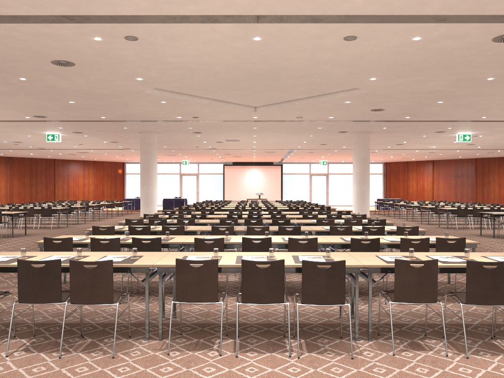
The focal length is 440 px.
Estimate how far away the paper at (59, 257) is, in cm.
508.1
